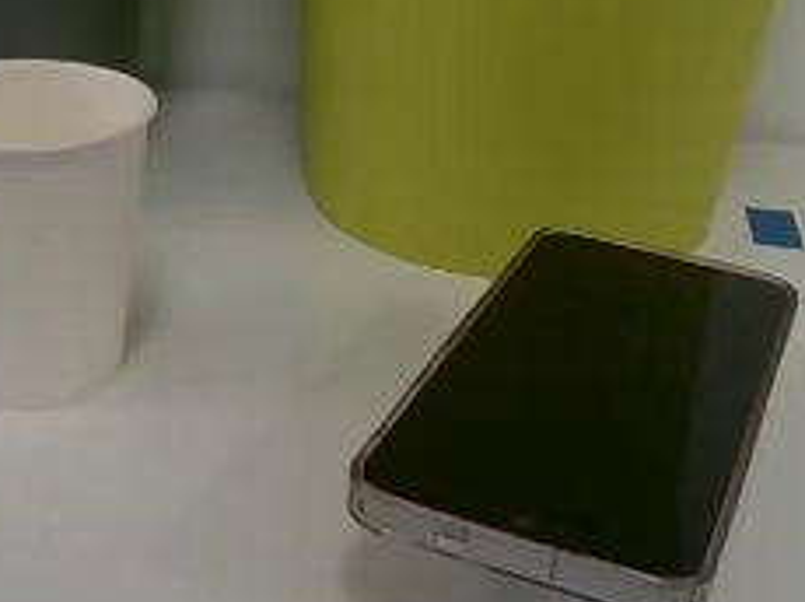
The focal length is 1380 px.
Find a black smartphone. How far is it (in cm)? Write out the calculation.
Position in the image: (600, 421)
Edges: (433, 362), (748, 459)
Span in the image = √((748 − 433)² + (459 − 362)²) = 330 px
Real span ≈ 7.9 cm
Depth = focal length × real span / span in the image = 1380 × 7.9 / 330 = 33.0 cm
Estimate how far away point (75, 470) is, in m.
0.364
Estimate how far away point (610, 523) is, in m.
0.289
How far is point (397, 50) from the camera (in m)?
0.455
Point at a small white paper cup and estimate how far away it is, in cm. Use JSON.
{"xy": [26, 211], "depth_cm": 35.0}
